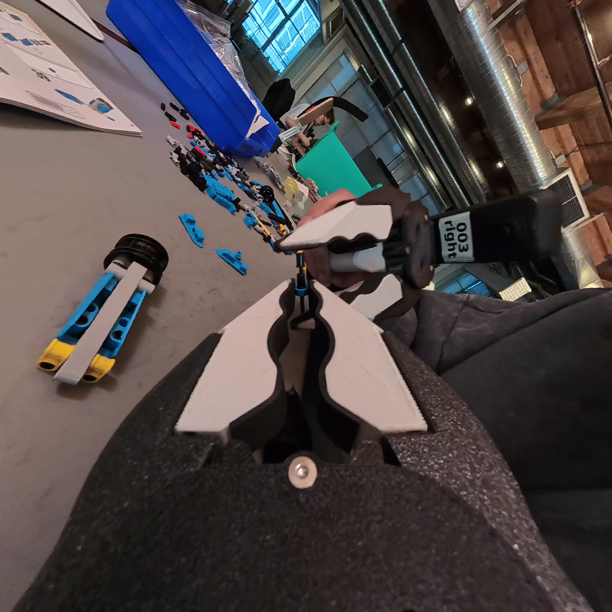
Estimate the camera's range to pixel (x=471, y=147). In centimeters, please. 458.2 cm
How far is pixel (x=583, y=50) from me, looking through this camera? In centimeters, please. 257.1 cm
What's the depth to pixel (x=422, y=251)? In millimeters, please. 217 mm
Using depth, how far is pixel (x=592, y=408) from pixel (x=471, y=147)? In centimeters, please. 590.7 cm
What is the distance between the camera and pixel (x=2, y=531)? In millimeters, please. 82 mm
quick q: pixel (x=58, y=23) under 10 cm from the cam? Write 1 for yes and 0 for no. 0
